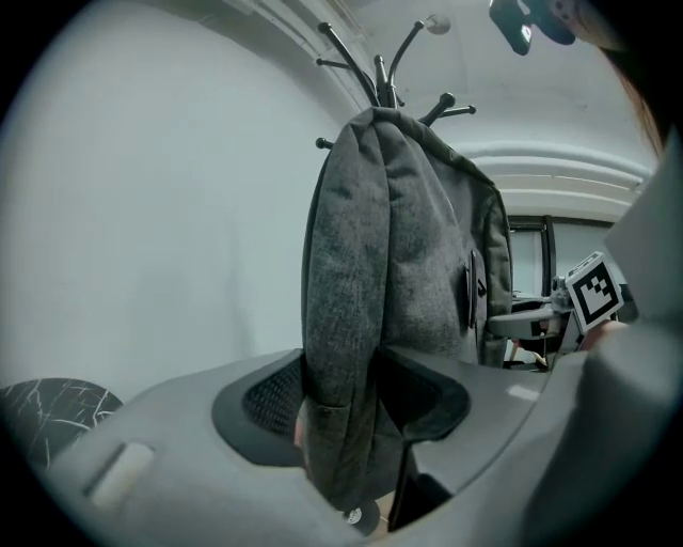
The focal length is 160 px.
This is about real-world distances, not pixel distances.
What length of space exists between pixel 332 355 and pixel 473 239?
0.200 meters

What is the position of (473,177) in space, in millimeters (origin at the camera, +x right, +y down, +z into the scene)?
(168, -121, 155)

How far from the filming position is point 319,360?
0.269 ft

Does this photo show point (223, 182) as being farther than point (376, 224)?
Yes

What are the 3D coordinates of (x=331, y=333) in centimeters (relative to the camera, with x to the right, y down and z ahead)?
(-0.6, 3.3, 8.3)

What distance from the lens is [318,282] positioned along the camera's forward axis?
8.6 centimetres

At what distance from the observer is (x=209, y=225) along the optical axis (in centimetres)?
50.5

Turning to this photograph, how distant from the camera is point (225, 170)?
0.557 m

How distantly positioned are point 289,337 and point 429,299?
2.211 ft

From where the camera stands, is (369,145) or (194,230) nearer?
(369,145)

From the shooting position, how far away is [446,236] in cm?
12.3

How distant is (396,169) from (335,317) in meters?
0.119

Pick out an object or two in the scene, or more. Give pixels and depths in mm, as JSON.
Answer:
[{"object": "backpack", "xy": [395, 247], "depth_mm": 106}]

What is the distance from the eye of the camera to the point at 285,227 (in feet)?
2.362

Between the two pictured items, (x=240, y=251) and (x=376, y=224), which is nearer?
(x=376, y=224)

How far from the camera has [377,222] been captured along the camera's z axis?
10.0 cm

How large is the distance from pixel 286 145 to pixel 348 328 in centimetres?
109.5

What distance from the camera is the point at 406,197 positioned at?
10.9cm
